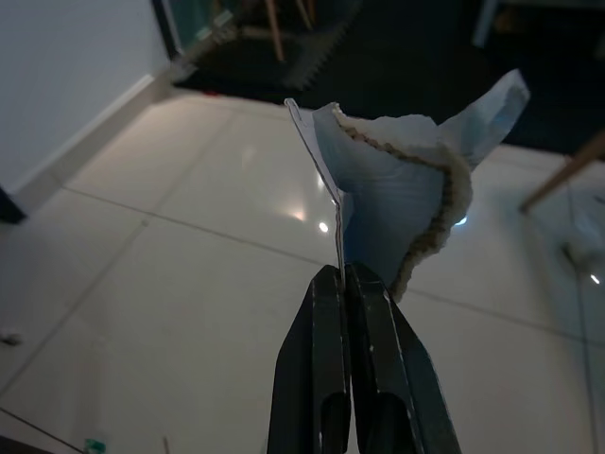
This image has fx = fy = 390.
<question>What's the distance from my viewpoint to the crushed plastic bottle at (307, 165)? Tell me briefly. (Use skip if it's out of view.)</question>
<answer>skip</answer>
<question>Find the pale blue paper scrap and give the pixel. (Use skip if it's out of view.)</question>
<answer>(397, 200)</answer>
